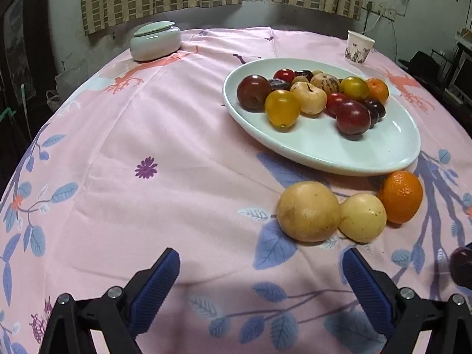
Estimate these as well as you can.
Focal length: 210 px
(1) If a hand at the photo's centre reaches for the white jar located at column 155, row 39, does it go left or right?
Solution: left
(2) To move the view from the large tan round fruit located at column 308, row 214 over to the white jar, should the camera pan right or left?
Solution: left
(3) Facing the camera, which way do I nudge the large tan round fruit located at column 308, row 214 so it gets nearer the orange located at column 400, row 193, my right or left?
Solution: left
(4) If your eyes travel down the frame, which of the white jar or the large tan round fruit located at column 308, row 214 is the final one they meet?
Solution: the large tan round fruit
(5) Trimming one side off the image so that the orange located at column 400, row 193 is cut out, which side goes, the left or right?
Solution: right
